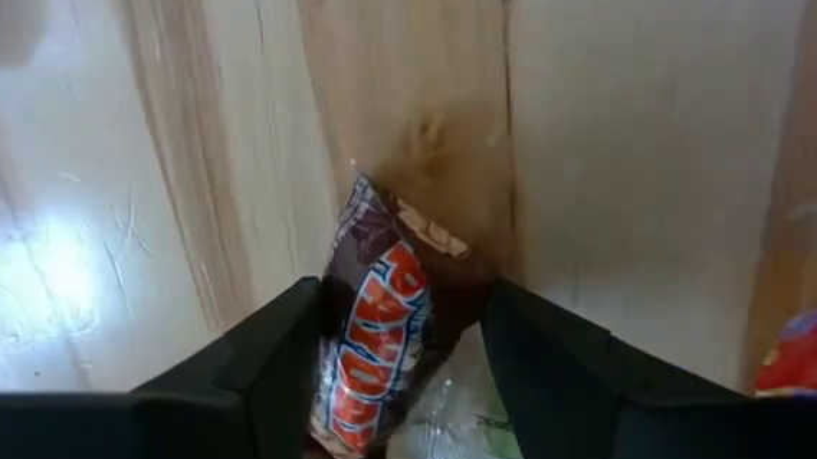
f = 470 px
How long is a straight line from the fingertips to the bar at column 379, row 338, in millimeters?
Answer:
It measures 16 millimeters.
